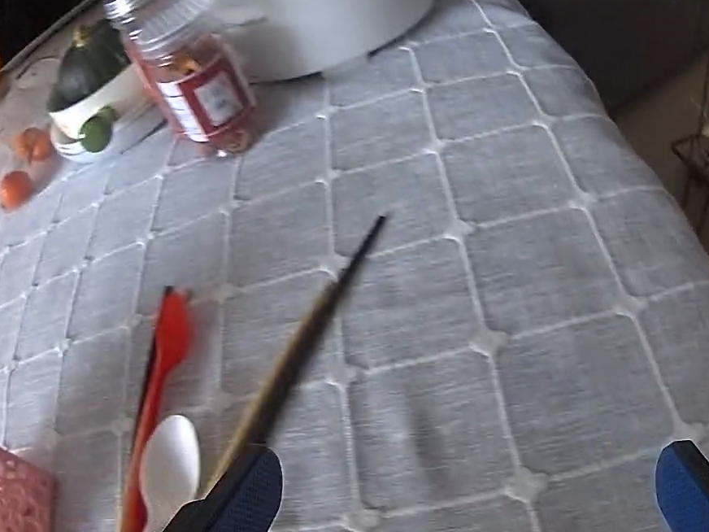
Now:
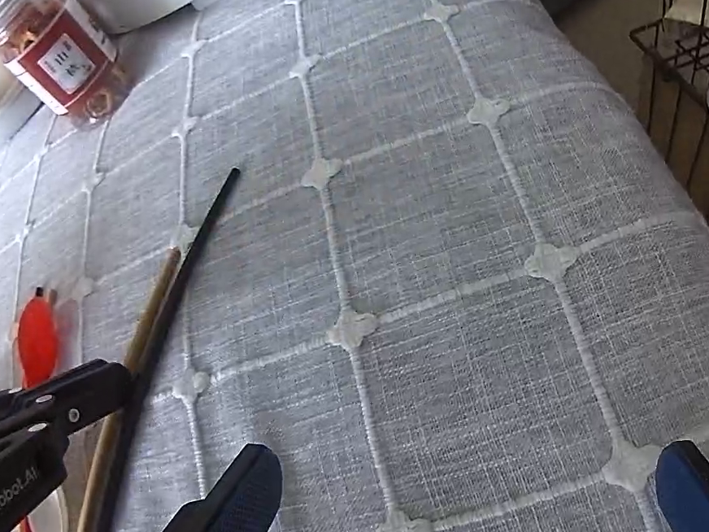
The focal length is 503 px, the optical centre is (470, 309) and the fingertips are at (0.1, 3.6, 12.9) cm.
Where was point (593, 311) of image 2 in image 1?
[660, 338]
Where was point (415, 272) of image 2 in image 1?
[536, 306]
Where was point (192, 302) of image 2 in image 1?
[346, 313]
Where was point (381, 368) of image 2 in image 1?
[512, 368]
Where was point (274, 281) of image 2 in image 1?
[422, 303]
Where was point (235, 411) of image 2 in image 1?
[388, 396]
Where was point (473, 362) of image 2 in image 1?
[579, 367]
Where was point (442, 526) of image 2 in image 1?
[556, 478]
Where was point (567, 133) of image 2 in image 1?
[640, 221]
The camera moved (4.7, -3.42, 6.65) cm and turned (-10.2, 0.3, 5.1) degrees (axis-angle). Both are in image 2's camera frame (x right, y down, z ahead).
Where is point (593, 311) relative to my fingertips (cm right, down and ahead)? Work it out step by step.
Same point in image 1: (660, 338)
Lens distortion: small
Corrected for the turn = (660, 338) rotated by (10.2, -0.3, -5.1) degrees = (656, 231)
Parallax in y = 231 - 311 = -80 px
Pixels from centre = 231 - 309 = -78 px
Depth = (focal length × move down - pixels from centre × move ahead) / parallax = (503 × (-3.42) - (-78) × 6.65) / (-80) = (-1720.26 - (-518.7)) / (-80) = -1201.56 / (-80) = 15.0 cm
Right of the camera = (x - centre x) × depth / focal length = (593 - 470) × 15.0 / 503 = 3.7 cm
Down from the camera = (y - centre y) × depth / focal length = (311 - 309) × 15.0 / 503 = 0.1 cm
From the fingertips = (right, down, depth) - fingertips = (3.7, 0.1, 15.0) - (0.1, 3.6, 12.9) = (3.6, -3.5, 2.1) cm
Between the fingers? no
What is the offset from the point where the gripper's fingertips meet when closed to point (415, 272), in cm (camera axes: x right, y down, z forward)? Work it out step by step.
Same point in image 1: (536, 306)
Lens distortion: small
Corrected for the turn = (536, 306) rotated by (10.2, -0.3, -5.1) degrees = (530, 210)
Parallax in x = 530 - 415 = 115 px
Pixels from centre = 530 - 470 = 60 px
Depth = (focal length × move right - pixels from centre × move ahead) / parallax = (503 × 4.7 - 60 × 6.65) / 115 = (2364.1 - 399) / 115 = 1965.1 / 115 = 17.1 cm
Right of the camera = (x - centre x) × depth / focal length = (415 - 470) × 17.1 / 503 = -1.9 cm
Down from the camera = (y - centre y) × depth / focal length = (272 - 309) × 17.1 / 503 = -1.3 cm
From the fingertips = (right, down, depth) - fingertips = (-1.9, -1.3, 17.1) - (0.1, 3.6, 12.9) = (-2.0, -4.9, 4.2) cm
Between the fingers? no
